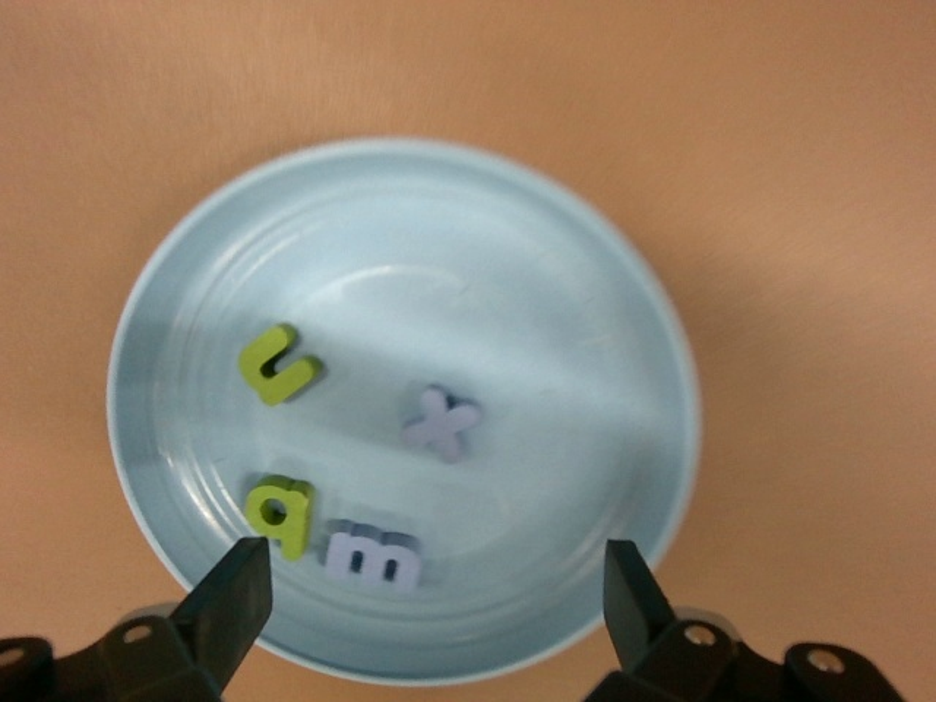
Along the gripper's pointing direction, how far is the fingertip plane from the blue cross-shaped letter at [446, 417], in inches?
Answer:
Approximately 1.8 inches.
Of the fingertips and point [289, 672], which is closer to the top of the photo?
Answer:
The fingertips are closer to the top edge than point [289, 672].
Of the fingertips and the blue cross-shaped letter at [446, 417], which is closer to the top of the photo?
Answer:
The blue cross-shaped letter at [446, 417] is nearer the top of the photo than the fingertips.
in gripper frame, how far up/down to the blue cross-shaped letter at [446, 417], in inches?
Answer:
Go 1.4 inches up.
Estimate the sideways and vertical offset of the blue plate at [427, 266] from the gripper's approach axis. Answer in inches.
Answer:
Move 0.2 inches left and 3.6 inches up.
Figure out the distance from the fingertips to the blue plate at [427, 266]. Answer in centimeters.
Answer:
Close to 10.0 centimeters.
